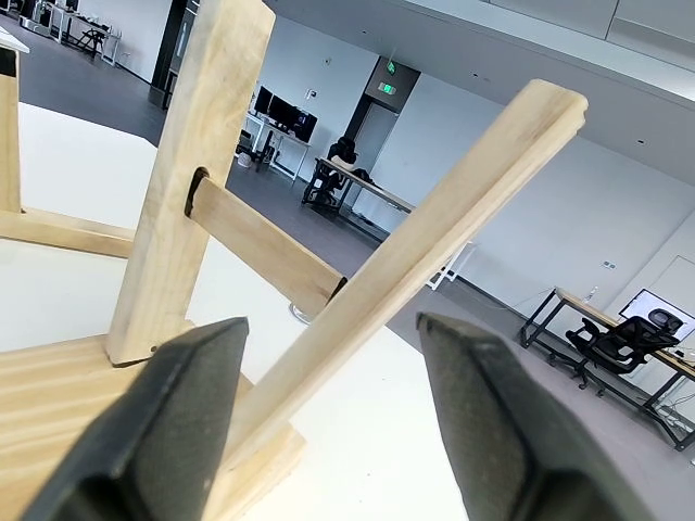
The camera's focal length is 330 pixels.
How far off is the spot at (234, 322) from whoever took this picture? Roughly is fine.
4 inches

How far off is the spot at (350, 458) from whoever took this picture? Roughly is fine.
10 inches

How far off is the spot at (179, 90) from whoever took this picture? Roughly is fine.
6 inches

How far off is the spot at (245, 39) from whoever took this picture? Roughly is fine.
7 inches

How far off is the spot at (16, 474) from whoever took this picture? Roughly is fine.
6 inches

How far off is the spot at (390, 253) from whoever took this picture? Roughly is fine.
5 inches

